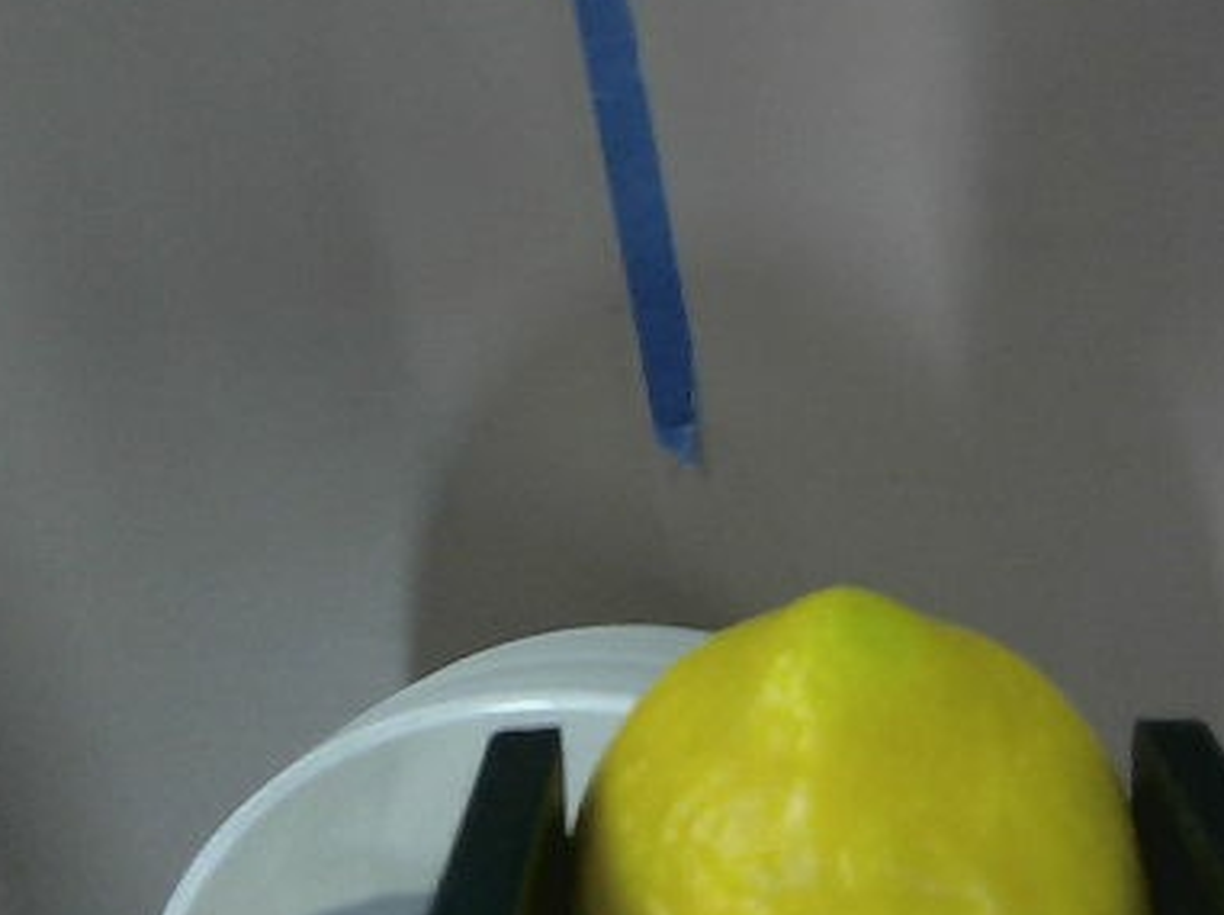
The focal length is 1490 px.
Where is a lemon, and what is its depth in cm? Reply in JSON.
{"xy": [852, 826], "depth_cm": 13.1}
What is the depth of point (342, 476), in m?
0.287
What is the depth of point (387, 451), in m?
0.285
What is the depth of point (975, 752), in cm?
13.9
